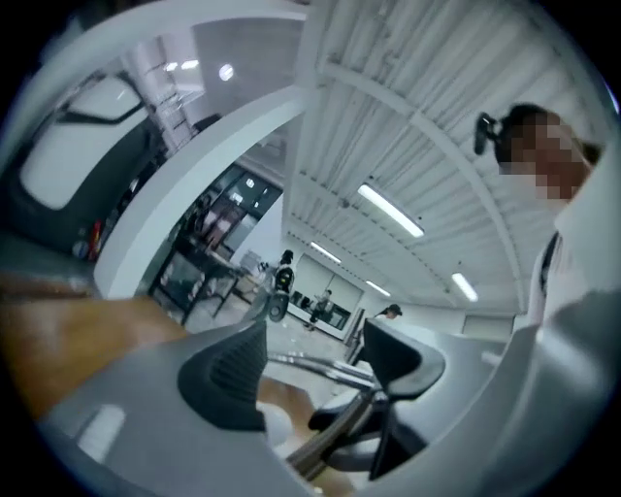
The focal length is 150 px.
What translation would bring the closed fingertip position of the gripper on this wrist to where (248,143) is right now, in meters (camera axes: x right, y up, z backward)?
(-0.473, 0.811, -0.758)

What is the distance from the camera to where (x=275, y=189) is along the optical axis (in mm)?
6168

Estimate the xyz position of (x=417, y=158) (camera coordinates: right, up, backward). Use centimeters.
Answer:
(115.2, 99.4, -126.5)

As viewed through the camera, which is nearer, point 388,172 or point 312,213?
point 388,172

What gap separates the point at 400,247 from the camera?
2626mm

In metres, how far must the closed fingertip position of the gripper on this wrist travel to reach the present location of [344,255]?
4.268

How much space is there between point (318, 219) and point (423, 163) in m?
2.562

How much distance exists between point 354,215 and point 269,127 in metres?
2.006

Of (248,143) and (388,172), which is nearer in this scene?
(248,143)

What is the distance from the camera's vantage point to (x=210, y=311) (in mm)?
1766

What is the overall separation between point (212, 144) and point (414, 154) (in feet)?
6.057

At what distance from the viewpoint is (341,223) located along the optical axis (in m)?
3.202

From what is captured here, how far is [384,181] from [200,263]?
89.19 inches

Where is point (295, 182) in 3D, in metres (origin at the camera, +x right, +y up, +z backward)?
(-0.344, 1.241, -2.622)

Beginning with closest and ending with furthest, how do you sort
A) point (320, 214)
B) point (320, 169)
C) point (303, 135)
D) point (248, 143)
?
point (248, 143), point (303, 135), point (320, 169), point (320, 214)

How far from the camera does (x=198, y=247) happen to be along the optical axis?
3.314 ft

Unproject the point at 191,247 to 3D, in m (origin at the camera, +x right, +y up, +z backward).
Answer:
(-0.996, 0.010, -0.992)

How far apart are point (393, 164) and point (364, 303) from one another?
4618 millimetres

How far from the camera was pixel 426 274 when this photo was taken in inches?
104.37

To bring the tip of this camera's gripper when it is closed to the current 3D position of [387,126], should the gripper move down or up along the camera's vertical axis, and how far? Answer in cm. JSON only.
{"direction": "up", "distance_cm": 131.4}

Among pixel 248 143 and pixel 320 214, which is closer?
pixel 248 143

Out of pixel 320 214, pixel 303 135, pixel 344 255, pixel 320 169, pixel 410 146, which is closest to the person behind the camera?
pixel 410 146

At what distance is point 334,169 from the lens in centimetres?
204.8

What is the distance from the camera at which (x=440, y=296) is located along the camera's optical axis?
313.2 centimetres

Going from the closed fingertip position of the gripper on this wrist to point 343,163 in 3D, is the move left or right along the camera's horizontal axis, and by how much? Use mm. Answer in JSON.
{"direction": "right", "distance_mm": 407}

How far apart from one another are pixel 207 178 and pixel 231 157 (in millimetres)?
218

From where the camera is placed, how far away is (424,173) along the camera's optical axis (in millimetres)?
1350
